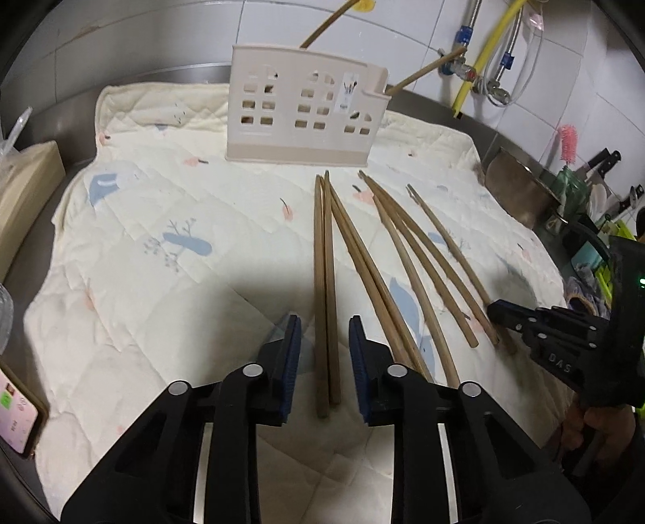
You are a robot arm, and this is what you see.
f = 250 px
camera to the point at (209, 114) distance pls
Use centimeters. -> About 27.3 cm.
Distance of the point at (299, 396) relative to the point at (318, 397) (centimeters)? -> ~1.1 cm
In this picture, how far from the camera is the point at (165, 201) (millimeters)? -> 197 mm from the camera.
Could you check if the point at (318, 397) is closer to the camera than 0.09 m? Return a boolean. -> False
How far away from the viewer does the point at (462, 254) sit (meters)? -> It's roughly 0.242 m from the lens.
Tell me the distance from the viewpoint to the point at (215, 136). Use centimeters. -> It's roughly 28.7 cm from the lens.
